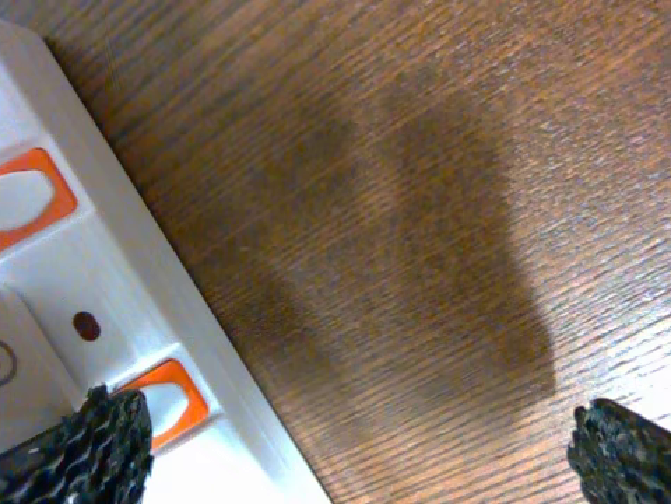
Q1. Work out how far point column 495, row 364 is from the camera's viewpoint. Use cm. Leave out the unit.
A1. 10.8

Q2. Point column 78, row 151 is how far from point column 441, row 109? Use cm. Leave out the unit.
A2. 8.4

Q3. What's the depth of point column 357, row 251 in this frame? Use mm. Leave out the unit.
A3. 112

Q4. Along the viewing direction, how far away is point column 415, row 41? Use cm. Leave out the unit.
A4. 10.0

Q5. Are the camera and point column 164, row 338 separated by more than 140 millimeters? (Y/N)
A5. N

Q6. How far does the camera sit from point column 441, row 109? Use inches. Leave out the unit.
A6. 4.0

